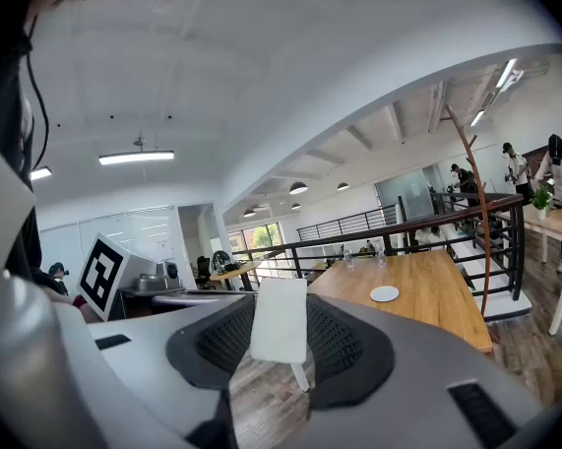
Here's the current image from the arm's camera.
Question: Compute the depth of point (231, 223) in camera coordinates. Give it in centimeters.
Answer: 600.9 cm or so.

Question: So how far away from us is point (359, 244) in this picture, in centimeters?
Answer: About 535.9 cm from the camera.

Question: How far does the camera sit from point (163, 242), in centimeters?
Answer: It's roughly 262.9 cm from the lens.

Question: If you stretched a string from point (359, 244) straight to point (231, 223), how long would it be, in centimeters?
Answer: Roughly 520.2 cm.

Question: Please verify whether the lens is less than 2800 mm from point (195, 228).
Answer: nope

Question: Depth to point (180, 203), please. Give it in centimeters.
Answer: Roughly 295.2 cm.

